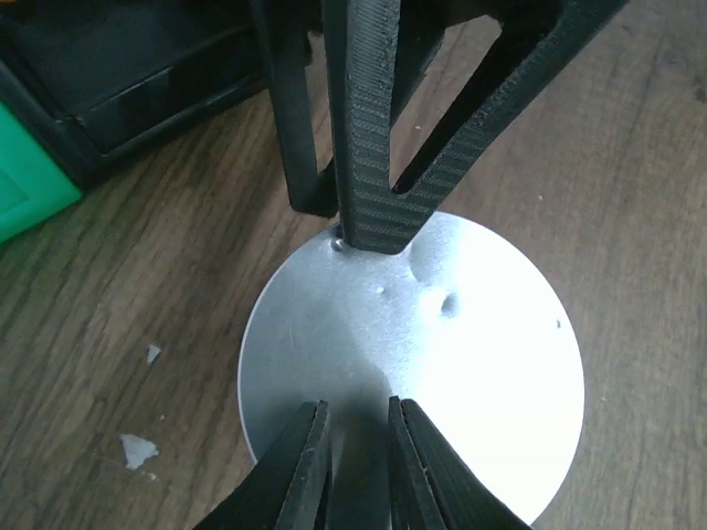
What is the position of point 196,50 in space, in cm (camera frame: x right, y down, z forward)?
(-6.8, -9.1, 17.9)

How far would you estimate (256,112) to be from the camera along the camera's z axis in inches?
8.92

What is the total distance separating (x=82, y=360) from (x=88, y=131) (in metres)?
0.10

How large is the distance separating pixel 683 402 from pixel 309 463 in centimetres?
22.6

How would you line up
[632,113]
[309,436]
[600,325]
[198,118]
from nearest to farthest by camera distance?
[309,436], [198,118], [600,325], [632,113]

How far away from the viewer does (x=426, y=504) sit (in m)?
0.06

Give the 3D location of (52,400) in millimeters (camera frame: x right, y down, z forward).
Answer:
(-130, 56, 183)

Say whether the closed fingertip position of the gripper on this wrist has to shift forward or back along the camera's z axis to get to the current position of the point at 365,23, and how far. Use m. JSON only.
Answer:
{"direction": "back", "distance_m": 0.018}

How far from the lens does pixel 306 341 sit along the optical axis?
0.329 feet

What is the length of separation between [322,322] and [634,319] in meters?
0.19

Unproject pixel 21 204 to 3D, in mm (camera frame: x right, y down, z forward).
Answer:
(-131, -25, 166)

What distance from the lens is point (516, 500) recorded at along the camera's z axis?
0.10m

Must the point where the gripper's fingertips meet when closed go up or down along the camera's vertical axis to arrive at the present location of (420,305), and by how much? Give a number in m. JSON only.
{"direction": "up", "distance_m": 0.026}

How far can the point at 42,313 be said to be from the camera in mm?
191

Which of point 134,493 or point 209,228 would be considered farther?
point 209,228

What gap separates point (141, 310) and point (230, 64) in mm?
117

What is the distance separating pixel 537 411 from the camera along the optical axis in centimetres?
10.3

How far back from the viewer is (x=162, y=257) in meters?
0.20

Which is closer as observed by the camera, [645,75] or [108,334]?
[108,334]

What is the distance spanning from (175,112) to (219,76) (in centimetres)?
2.5

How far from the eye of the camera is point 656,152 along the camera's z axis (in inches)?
9.80

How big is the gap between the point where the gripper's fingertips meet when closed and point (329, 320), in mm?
25

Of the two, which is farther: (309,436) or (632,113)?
(632,113)

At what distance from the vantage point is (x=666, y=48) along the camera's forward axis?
0.882ft

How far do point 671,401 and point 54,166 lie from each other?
11.73 inches

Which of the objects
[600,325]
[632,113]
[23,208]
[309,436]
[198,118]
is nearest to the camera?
[309,436]

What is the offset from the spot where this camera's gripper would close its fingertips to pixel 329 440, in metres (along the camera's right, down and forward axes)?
(-0.007, 0.002, -0.001)
